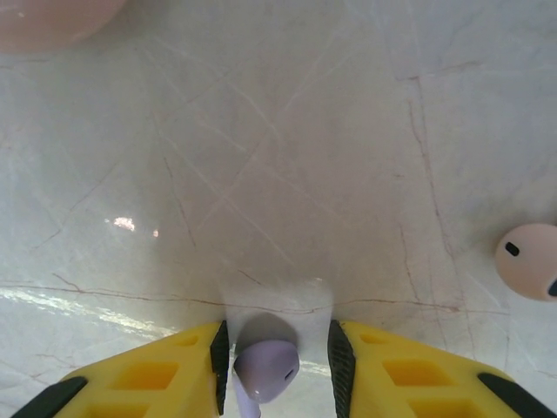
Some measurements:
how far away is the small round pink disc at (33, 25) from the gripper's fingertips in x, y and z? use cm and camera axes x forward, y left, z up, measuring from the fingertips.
-3.2, 4.5, 6.8
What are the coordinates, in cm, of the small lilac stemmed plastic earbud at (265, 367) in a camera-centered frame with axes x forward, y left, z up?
8.5, 0.2, -3.9
